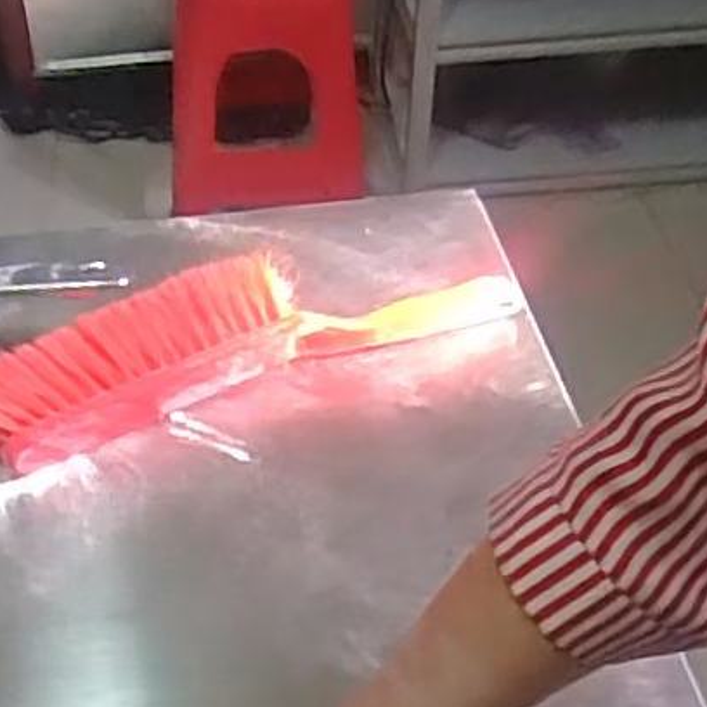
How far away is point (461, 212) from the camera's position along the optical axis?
2.850 ft

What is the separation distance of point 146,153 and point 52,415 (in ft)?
6.44

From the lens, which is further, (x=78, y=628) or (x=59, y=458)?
(x=59, y=458)

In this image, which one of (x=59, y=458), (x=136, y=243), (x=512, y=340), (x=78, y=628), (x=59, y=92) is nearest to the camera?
(x=78, y=628)

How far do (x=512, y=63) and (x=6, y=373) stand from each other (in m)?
1.72

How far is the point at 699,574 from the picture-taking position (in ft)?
1.26

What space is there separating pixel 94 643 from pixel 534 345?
361mm

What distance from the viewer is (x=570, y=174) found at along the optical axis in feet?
7.93

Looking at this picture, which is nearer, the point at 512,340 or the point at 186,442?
the point at 186,442

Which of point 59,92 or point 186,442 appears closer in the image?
point 186,442

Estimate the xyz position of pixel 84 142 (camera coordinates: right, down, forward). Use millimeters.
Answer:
(-661, -518, 2522)

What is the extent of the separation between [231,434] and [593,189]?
1.91 metres

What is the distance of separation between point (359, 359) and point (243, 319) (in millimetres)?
90

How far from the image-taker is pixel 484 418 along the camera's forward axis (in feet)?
2.32

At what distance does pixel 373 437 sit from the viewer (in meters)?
0.69

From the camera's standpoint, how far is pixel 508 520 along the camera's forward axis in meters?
0.41

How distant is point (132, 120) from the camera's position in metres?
2.64

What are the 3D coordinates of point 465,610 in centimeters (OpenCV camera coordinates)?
(4.0, 9.5, 40.2)

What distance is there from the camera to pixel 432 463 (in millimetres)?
678

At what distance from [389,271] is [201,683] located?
1.160 feet

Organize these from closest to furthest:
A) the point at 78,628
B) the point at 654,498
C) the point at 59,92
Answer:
the point at 654,498 → the point at 78,628 → the point at 59,92

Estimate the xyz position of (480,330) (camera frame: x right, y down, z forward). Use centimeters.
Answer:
(8.7, -1.7, 75.9)

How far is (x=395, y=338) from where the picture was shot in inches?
29.74
